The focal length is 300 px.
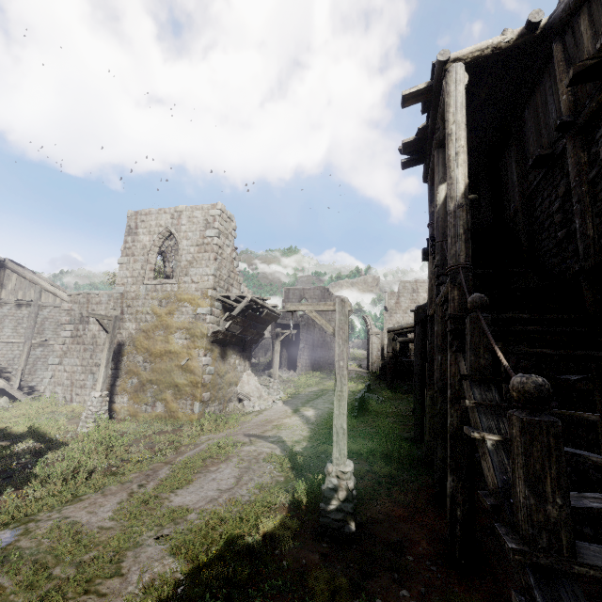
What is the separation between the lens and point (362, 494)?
7.57 meters

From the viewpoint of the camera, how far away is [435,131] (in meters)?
8.78

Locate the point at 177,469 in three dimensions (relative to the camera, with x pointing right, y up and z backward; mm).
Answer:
(-3509, -4790, -8539)

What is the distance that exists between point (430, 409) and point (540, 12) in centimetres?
1040

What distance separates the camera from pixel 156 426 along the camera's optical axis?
13.2m

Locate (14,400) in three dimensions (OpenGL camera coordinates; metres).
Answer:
(-20.16, -6.99, -21.19)

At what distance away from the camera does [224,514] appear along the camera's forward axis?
20.5 ft

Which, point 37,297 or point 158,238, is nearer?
point 158,238

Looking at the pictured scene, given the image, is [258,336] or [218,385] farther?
[258,336]

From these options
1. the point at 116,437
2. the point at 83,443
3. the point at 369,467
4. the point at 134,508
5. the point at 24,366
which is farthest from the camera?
the point at 24,366

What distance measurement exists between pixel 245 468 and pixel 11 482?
618 cm

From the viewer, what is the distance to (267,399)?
60.8 feet

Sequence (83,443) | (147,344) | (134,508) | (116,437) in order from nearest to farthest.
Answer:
(134,508) < (116,437) < (83,443) < (147,344)

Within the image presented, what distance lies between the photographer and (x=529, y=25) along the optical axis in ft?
21.7

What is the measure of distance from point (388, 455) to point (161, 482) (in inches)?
288

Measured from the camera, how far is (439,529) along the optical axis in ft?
20.4

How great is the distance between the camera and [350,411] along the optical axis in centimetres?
1734

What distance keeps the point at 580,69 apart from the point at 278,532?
9.45 meters

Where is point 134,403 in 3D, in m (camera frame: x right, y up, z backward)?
(-8.29, -5.10, -15.03)

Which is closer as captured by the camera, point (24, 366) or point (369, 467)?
point (369, 467)

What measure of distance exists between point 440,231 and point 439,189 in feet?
4.43

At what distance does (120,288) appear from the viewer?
16.7 metres

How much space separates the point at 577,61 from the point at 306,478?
11.1 meters
